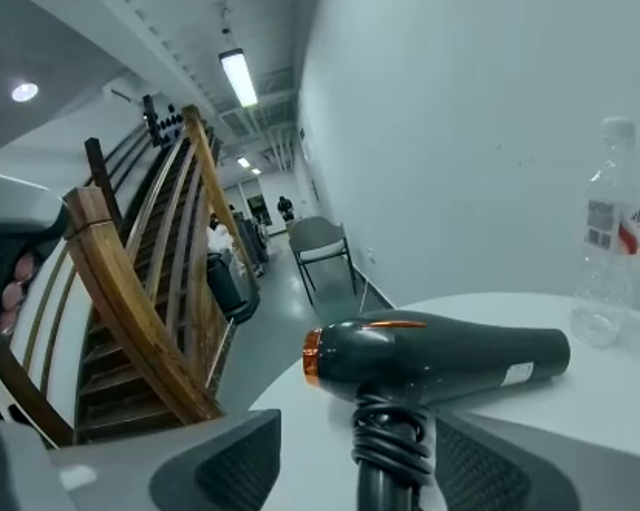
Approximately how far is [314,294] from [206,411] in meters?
1.649

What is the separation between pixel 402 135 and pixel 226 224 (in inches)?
97.68

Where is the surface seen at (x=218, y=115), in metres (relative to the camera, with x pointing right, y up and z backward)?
(-1.468, 2.033, -3.125)

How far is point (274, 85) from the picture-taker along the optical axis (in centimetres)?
292.5

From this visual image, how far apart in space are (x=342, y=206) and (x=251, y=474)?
91.22 inches

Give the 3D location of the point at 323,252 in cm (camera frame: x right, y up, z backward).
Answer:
(3.7, 3.3, -237.7)

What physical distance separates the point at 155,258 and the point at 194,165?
5.301 feet

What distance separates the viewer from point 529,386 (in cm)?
14.9

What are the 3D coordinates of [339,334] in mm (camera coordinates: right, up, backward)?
(15, -63, -180)

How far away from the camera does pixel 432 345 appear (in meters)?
0.157

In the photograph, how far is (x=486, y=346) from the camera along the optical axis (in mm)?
152

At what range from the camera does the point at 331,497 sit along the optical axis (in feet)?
0.396

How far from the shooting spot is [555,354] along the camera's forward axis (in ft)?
0.456

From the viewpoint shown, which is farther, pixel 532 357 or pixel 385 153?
pixel 385 153

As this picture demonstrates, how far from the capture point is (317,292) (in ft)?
8.337

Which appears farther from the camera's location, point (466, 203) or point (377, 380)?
point (466, 203)

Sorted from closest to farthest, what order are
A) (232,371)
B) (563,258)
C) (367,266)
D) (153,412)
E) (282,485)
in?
1. (282,485)
2. (563,258)
3. (153,412)
4. (232,371)
5. (367,266)

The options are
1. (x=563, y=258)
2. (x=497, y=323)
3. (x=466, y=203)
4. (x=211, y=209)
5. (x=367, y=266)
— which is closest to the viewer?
(x=497, y=323)

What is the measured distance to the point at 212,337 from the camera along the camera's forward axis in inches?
68.66

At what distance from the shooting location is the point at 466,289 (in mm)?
670

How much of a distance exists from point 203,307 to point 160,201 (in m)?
0.874

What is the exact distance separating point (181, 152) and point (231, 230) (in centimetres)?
104.4

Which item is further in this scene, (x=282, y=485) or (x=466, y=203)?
(x=466, y=203)
